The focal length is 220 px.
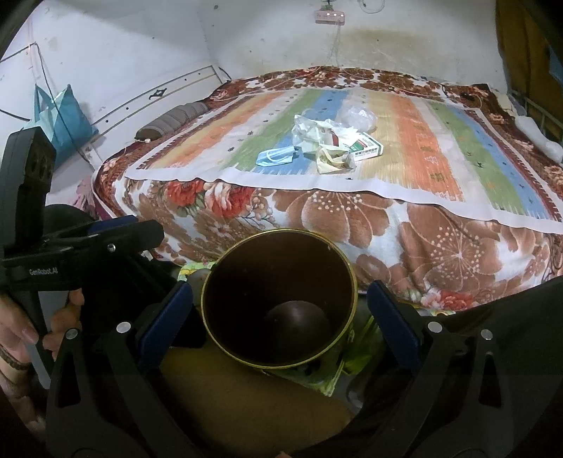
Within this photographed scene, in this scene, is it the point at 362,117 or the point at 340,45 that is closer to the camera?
the point at 362,117

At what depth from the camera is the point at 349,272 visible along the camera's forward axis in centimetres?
31.2

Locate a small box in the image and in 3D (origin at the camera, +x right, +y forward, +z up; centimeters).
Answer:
(366, 150), at (18.1, 40.9, 15.1)

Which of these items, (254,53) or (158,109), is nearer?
(158,109)

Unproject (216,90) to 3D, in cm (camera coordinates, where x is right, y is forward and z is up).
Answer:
(-46.5, 132.7, 97.1)

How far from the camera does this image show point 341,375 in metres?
0.570

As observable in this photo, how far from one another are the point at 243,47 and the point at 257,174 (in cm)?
143.3

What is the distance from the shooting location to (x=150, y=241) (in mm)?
123

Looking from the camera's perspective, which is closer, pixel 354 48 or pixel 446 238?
pixel 446 238

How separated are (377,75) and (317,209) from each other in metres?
1.161

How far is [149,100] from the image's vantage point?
983mm

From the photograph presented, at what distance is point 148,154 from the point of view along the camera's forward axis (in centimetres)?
70.5

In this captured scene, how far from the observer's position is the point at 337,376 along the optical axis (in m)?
0.547

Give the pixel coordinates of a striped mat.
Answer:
[422, 165]

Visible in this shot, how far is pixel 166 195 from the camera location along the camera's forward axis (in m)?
0.507

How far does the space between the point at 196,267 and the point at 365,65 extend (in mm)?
1444

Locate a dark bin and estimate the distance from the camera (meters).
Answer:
[279, 302], 0.552 meters

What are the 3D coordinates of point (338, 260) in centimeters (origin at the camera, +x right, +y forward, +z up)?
(9.7, 34.5, -6.2)

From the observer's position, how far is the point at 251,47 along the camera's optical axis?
1184 millimetres

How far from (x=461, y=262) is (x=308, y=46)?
146.9 cm

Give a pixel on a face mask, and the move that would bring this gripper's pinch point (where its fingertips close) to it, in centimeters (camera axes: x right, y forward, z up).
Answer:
[276,158], offset (-0.7, 33.3, 17.9)
